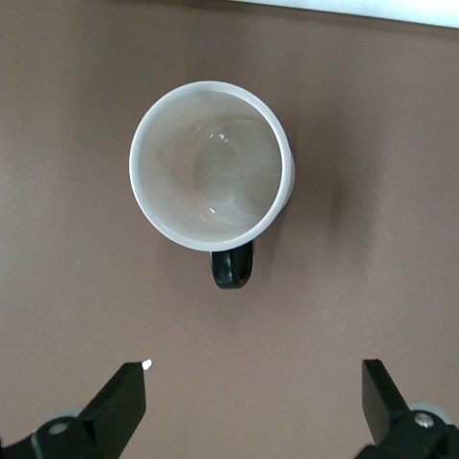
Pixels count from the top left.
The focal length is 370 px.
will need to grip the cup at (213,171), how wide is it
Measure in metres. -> 0.100
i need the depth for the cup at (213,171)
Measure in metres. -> 0.294
